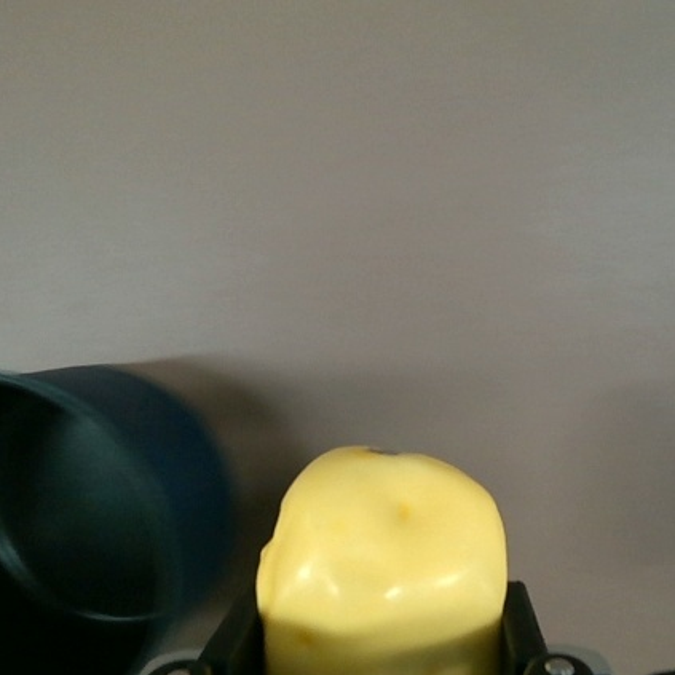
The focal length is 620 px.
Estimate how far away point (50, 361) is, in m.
0.35
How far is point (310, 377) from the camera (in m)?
0.34
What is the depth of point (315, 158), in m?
0.32
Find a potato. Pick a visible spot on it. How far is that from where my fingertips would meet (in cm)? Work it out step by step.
Where the fingertips would meet: at (384, 610), depth ~ 16.4 cm
Potato: at (383, 615), depth ~ 13.1 cm
Ahead = object depth - fingertip depth = 13.1 - 16.4 = -3.3 cm
Right of the fingertips ~ 0.2 cm
Down from the fingertips ~ -1.1 cm
Distance = sqrt(ahead**2 + right**2 + down**2) = sqrt((-3.3)**2 + 0.2**2 + (-1.1)**2) = 3.5 cm
